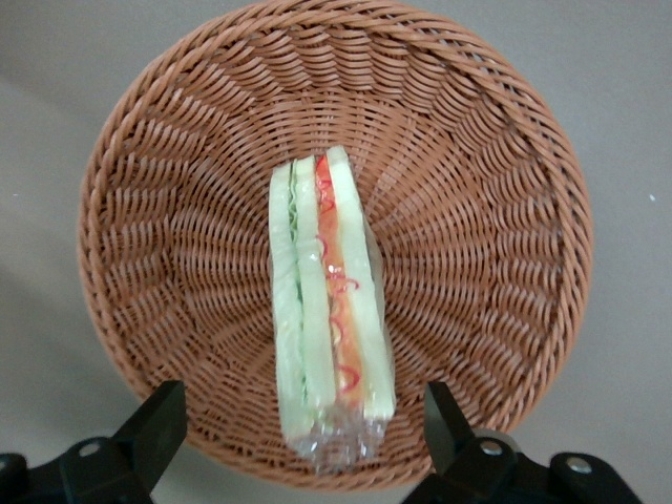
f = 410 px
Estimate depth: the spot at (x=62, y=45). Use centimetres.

26.2 cm.

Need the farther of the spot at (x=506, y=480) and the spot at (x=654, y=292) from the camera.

The spot at (x=654, y=292).

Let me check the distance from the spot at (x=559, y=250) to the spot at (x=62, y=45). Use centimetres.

33.0 cm.

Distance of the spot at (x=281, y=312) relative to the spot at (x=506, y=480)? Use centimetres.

11.7 cm.

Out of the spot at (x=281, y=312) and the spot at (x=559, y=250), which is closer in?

The spot at (x=281, y=312).

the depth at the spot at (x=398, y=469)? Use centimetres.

26.0 cm.

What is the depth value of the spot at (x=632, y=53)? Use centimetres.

24.0 cm.

